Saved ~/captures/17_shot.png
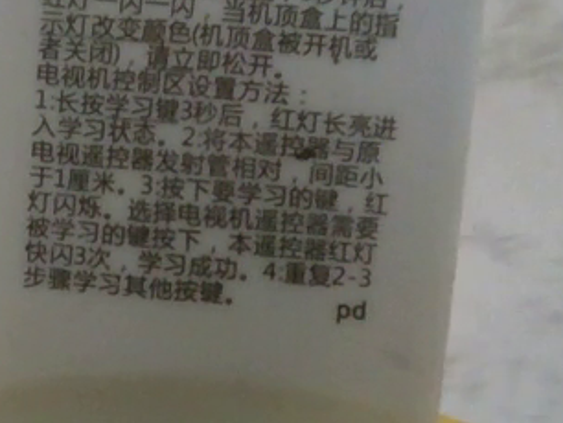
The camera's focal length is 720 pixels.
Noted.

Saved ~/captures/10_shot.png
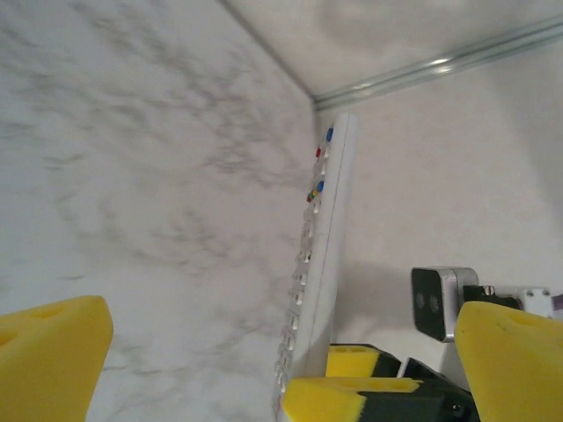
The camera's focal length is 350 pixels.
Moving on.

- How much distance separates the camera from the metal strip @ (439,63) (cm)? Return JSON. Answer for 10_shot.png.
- {"result_cm": 74.0}
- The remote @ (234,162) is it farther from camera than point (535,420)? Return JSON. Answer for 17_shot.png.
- {"result": false}
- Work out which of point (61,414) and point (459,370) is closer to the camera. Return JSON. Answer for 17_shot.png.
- {"result": "point (61,414)"}
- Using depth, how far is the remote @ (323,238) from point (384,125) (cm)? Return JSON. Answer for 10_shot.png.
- {"result_cm": 69.2}
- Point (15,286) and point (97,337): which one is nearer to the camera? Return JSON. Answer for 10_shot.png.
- {"result": "point (97,337)"}
